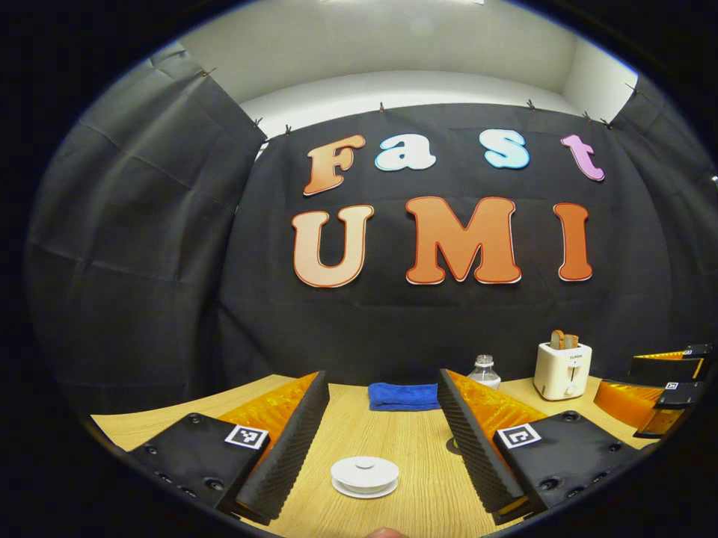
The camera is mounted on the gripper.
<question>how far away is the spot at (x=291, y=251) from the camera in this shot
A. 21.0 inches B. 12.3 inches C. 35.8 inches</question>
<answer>C</answer>
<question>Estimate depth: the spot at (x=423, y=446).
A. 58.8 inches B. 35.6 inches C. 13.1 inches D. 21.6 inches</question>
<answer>C</answer>
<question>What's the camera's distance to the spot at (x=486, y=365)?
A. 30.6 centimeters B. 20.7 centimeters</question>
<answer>A</answer>
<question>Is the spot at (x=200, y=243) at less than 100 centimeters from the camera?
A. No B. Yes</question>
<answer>B</answer>
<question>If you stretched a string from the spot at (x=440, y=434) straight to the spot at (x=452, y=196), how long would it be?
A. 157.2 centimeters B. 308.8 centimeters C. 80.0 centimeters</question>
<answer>C</answer>
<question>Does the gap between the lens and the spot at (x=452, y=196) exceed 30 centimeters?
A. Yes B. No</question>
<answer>A</answer>
